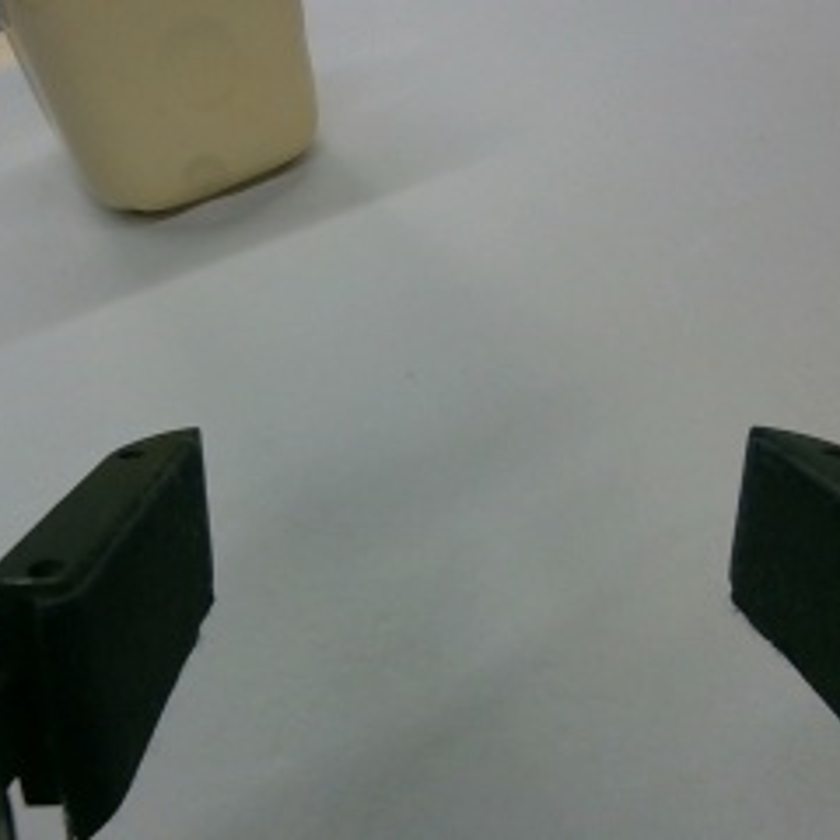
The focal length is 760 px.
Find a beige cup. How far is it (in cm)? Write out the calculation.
Pixel: (169, 78)
Edges: (43, 105), (313, 105)
Span in the image = 313 - 43 = 270 px
True span ≈ 8.3 cm
Depth = focal length * true span / span in the image = 760 * 8.3 / 270 = 23.4 cm
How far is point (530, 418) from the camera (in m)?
0.192
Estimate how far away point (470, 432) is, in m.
0.190
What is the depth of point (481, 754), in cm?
14.1
